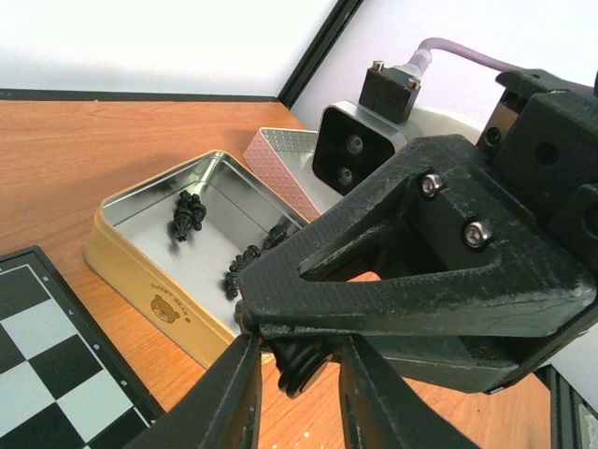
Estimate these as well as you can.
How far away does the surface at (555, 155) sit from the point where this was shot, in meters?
0.094 meters.
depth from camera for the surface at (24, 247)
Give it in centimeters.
28.3 centimeters.
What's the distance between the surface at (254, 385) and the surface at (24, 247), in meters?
0.288 meters.
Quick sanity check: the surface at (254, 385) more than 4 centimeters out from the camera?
Yes.
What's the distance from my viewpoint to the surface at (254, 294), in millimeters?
91 millimeters.
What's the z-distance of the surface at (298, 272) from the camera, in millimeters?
96 millimeters.
